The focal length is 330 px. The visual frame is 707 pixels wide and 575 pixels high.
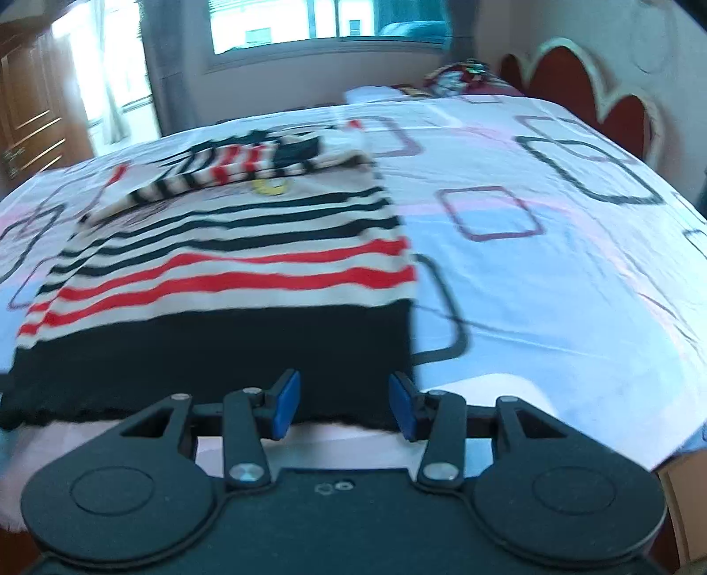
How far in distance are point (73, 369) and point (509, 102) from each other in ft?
3.360

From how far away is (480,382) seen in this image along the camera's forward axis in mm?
184

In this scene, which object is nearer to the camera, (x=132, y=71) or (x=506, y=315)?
(x=506, y=315)

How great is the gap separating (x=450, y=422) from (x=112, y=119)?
4.206m

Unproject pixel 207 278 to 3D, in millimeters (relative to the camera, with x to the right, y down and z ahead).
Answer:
(-109, -18, 237)

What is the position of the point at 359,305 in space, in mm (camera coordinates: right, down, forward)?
(7, 2, 224)

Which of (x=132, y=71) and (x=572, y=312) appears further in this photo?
(x=132, y=71)

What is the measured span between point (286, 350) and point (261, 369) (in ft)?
0.063

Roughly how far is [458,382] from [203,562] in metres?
0.173

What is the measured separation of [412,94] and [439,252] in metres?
1.648

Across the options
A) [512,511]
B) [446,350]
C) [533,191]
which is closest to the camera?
[512,511]

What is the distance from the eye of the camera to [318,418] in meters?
0.172

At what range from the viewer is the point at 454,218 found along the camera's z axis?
0.312 meters

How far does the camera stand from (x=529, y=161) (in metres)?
0.442

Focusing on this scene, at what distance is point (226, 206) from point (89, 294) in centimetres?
18.2

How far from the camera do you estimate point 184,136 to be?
25.42 inches

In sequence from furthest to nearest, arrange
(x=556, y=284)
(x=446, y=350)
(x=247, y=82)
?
1. (x=247, y=82)
2. (x=556, y=284)
3. (x=446, y=350)

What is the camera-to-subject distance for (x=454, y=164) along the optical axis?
42.2 cm

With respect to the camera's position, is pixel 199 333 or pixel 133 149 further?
pixel 133 149

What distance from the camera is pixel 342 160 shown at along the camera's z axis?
397 millimetres

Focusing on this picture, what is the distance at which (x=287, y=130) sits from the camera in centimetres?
55.9

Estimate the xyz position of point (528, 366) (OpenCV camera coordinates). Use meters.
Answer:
(0.116, 0.041, 0.189)

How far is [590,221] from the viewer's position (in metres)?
0.311
